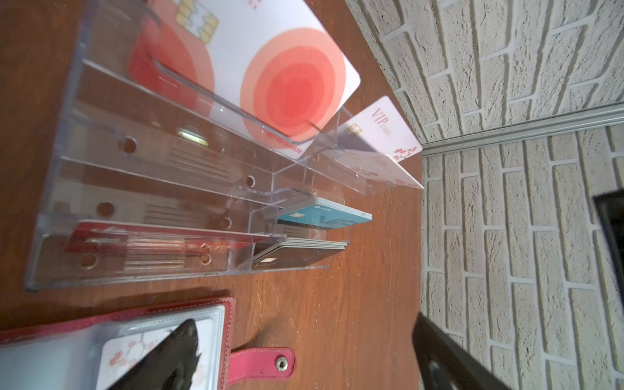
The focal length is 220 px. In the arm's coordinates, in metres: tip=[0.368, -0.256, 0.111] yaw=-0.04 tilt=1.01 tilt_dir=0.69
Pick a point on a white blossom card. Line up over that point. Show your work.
White blossom card: at (121, 355)
Where the gripper would land: (199, 292)
Offset right in the picture ≈ -0.044 m
Offset up in the picture ≈ -0.019 m
Picture right, in the arm's axes = (cos(yaw), sin(yaw)) = (cos(-0.04), sin(-0.04)) = (0.999, -0.040)
Picture up, in the arm's axes = (-sin(yaw), cos(yaw)) = (0.040, 0.999)
Move = offset right * picture right + offset up * picture up = -0.044 * (0.999, -0.040) + (-0.019) * (0.040, 0.999) = (-0.045, -0.017) m
Target = tip + move = (0.368, -0.256) + (-0.045, -0.017) = (0.323, -0.273) m
Length of the move = sqrt((-0.045)^2 + (-0.017)^2) = 0.048 m
Lined up to begin with (within 0.02 m)? 0.048 >= 0.02, so no
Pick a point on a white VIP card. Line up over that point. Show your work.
White VIP card: at (384, 124)
Where the gripper would land: (199, 292)
Offset right in the picture ≈ 0.072 m
Offset up in the picture ≈ 0.110 m
Picture right, in the arm's axes = (cos(yaw), sin(yaw)) = (cos(-0.04), sin(-0.04)) = (0.999, -0.040)
Picture up, in the arm's axes = (-sin(yaw), cos(yaw)) = (0.040, 0.999)
Move = offset right * picture right + offset up * picture up = 0.072 * (0.999, -0.040) + 0.110 * (0.040, 0.999) = (0.076, 0.107) m
Target = tip + move = (0.368, -0.256) + (0.076, 0.107) = (0.444, -0.149) m
Length of the move = sqrt(0.076^2 + 0.107^2) = 0.131 m
Lined up to begin with (within 0.02 m)? 0.131 >= 0.02, so no
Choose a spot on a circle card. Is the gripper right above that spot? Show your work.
Circle card: at (290, 88)
Where the gripper would land: (199, 292)
Offset right in the picture ≈ -0.010 m, ignoring height (the point only appears right of the landing spot because of the viewpoint)
Offset up in the picture ≈ 0.099 m
Picture right, in the arm's axes = (cos(yaw), sin(yaw)) = (cos(-0.04), sin(-0.04)) = (0.999, -0.040)
Picture up, in the arm's axes = (-sin(yaw), cos(yaw)) = (0.040, 0.999)
Move = offset right * picture right + offset up * picture up = -0.010 * (0.999, -0.040) + 0.099 * (0.040, 0.999) = (-0.006, 0.099) m
Target = tip + move = (0.368, -0.256) + (-0.006, 0.099) = (0.362, -0.157) m
Length of the move = sqrt((-0.006)^2 + 0.099^2) = 0.099 m
Lined up (within 0.02 m)? 0.099 >= 0.02, so no
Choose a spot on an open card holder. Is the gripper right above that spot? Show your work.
Open card holder: at (51, 358)
Where the gripper would land: (199, 292)
Offset right in the picture ≈ -0.069 m
Offset up in the picture ≈ -0.012 m
Picture right, in the arm's axes = (cos(yaw), sin(yaw)) = (cos(-0.04), sin(-0.04)) = (0.999, -0.040)
Picture up, in the arm's axes = (-sin(yaw), cos(yaw)) = (0.040, 0.999)
Move = offset right * picture right + offset up * picture up = -0.069 * (0.999, -0.040) + (-0.012) * (0.040, 0.999) = (-0.069, -0.009) m
Target = tip + move = (0.368, -0.256) + (-0.069, -0.009) = (0.299, -0.265) m
Length of the move = sqrt((-0.069)^2 + (-0.009)^2) = 0.070 m
Lined up (within 0.02 m)? 0.070 >= 0.02, so no
